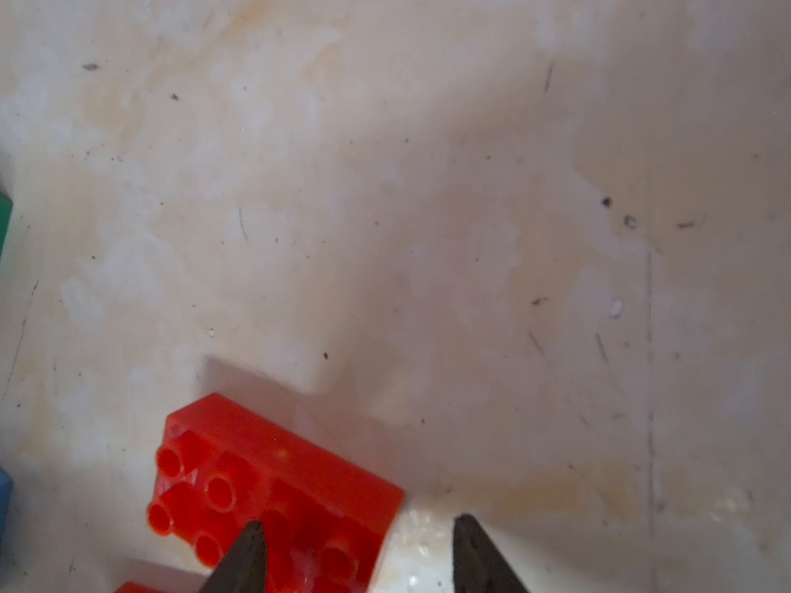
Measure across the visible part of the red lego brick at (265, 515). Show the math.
Actual size ≈ 6.4 cm
Edge pixels: (156, 459), (372, 571)
Apparent size = √((372 - 156)² + (571 - 459)²) = 243 px
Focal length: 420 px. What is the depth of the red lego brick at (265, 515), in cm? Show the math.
Distance = focal length × actual size / apparent size = 420 × 6.4 / 243 = 11.1 cm
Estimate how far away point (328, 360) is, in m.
0.12
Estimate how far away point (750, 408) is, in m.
0.09
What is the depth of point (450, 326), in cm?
10.5
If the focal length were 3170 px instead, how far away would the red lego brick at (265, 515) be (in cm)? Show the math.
Distance = focal length × actual size / apparent size = 3170 × 6.4 / 243 = 83.5 cm
